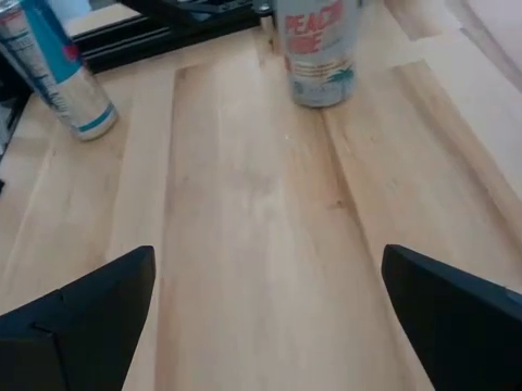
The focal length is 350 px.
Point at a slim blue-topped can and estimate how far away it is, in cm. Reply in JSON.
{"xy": [21, 25], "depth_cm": 26.4}
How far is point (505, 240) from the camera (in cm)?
19.9
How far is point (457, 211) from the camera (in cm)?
21.5
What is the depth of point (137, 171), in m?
0.311
